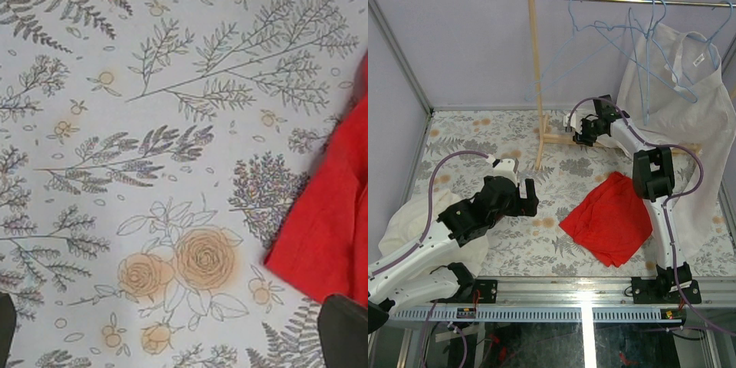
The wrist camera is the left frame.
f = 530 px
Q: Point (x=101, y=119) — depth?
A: 12.9 inches
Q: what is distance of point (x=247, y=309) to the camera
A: 13.0 inches
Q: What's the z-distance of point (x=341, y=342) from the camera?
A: 5.1 inches
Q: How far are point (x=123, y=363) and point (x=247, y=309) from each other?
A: 3.3 inches
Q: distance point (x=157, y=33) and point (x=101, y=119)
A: 2.7 inches
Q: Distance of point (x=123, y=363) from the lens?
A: 12.1 inches
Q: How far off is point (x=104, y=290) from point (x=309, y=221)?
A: 5.4 inches
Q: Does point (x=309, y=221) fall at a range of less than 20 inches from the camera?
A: yes
